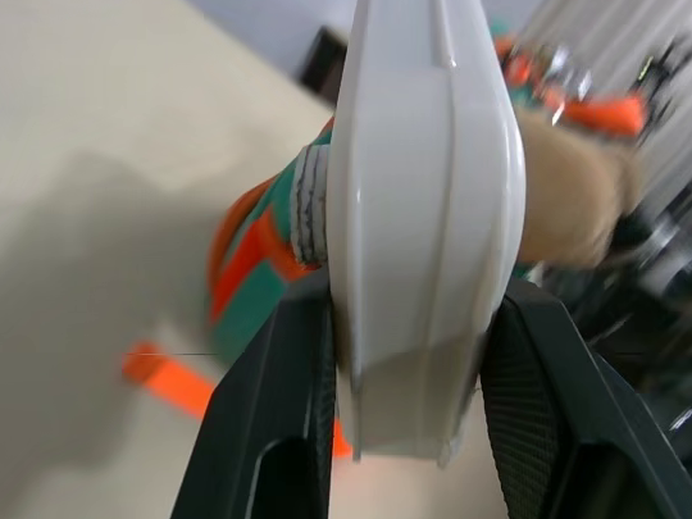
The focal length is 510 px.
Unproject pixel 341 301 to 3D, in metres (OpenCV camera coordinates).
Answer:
(-0.001, 0.006, 0.075)

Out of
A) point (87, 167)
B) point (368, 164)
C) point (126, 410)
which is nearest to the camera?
point (368, 164)

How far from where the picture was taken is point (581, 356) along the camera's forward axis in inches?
2.55

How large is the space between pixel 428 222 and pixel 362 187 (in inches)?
0.40

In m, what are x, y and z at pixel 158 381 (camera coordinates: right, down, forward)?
(-0.098, 0.064, 0.269)

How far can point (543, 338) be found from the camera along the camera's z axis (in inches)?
2.68

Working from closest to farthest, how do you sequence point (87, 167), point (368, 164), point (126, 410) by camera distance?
point (368, 164)
point (126, 410)
point (87, 167)

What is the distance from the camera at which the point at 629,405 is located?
0.198ft

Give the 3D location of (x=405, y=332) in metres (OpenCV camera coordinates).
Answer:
(0.009, 0.011, 0.077)

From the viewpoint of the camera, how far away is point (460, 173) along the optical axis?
68 mm

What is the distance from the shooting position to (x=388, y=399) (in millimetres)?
88

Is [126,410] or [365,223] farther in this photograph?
[126,410]

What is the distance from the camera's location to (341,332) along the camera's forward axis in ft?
0.26

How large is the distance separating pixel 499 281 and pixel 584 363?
0.051ft

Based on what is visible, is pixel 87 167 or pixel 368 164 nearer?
pixel 368 164

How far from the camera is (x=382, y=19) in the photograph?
80 millimetres

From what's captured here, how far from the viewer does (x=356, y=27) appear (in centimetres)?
8.2

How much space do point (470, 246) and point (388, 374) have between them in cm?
2.7

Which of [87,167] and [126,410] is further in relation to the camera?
[87,167]

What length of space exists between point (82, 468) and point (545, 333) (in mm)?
227

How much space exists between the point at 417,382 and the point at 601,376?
31mm

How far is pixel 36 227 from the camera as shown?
0.993 ft

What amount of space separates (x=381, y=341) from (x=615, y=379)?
0.108 feet
